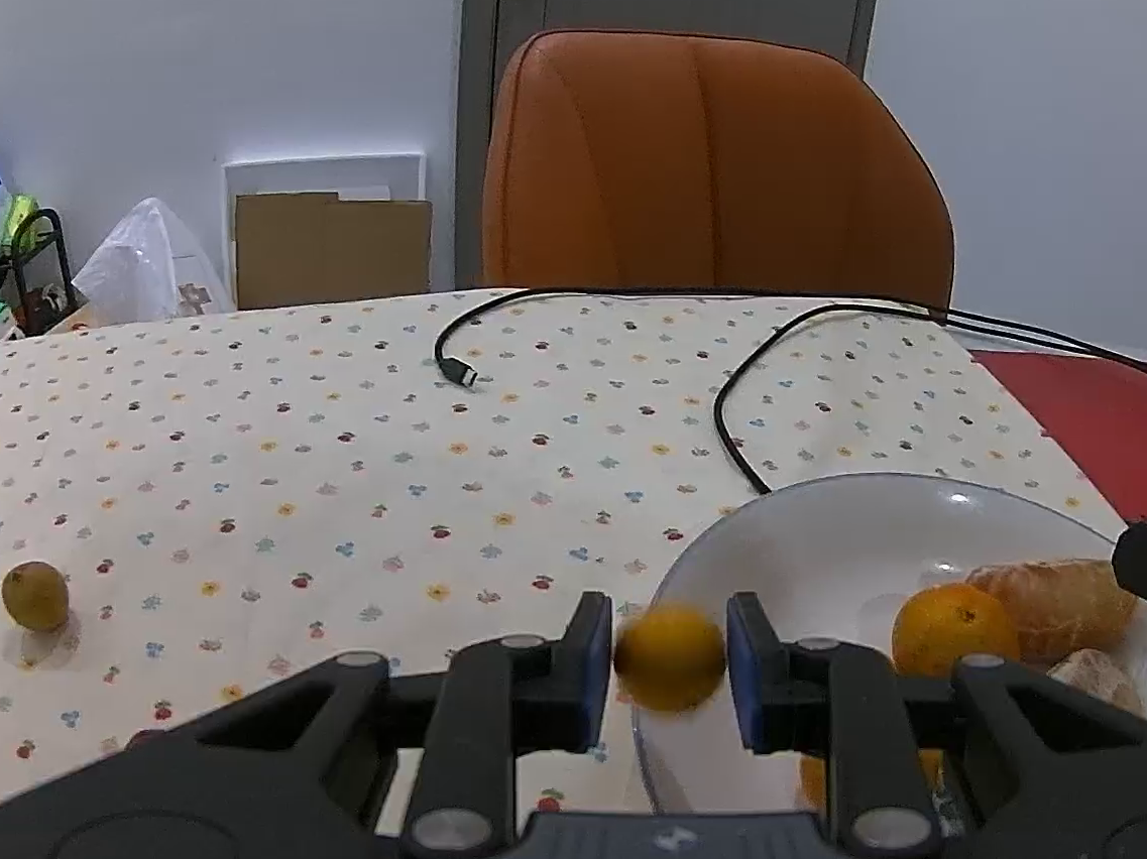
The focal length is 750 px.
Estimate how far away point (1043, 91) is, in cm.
101.1
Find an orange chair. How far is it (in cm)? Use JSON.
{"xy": [710, 161], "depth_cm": 62.8}
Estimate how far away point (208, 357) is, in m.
0.360
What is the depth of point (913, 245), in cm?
68.1
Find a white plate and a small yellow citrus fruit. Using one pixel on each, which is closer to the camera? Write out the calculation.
White plate: pixel (833, 516), depth ≈ 26.3 cm
Small yellow citrus fruit: pixel (670, 655), depth ≈ 13.1 cm
Compare the depths: 13.1 < 26.3
Closer to the camera: small yellow citrus fruit
